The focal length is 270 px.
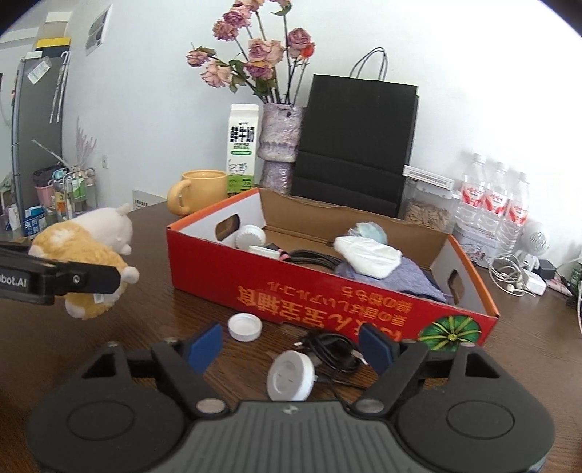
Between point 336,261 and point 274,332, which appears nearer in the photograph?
point 274,332

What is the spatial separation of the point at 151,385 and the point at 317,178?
0.554m

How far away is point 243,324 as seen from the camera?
0.788 feet

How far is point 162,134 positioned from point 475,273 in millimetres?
1176

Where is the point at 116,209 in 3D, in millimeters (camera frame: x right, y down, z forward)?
(-169, -52, 219)

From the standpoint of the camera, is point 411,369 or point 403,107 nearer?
point 411,369

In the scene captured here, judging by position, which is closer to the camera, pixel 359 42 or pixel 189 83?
pixel 359 42

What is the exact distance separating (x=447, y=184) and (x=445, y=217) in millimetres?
98

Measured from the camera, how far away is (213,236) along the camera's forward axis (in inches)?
12.80

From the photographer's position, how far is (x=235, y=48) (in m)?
0.671

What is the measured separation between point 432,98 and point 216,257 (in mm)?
617

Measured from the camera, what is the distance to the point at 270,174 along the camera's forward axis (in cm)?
66.9

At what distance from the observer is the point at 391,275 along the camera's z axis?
257mm

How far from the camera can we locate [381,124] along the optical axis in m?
0.492

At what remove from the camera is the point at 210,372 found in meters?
0.195

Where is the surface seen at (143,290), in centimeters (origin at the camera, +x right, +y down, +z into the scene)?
(-16.7, 3.2, 27.2)

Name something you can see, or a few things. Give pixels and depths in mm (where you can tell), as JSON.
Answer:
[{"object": "tangled black charging cable", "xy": [332, 351]}, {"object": "round white plug adapter", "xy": [291, 375], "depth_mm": 173}, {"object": "small white bottle cap", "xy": [244, 327], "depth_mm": 237}, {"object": "purple-grey folded towel", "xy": [399, 277], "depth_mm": 252}, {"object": "dark brown wooden table", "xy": [109, 327], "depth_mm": 213}, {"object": "round white lid", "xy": [251, 237], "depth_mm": 358}]

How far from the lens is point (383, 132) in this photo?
0.496m
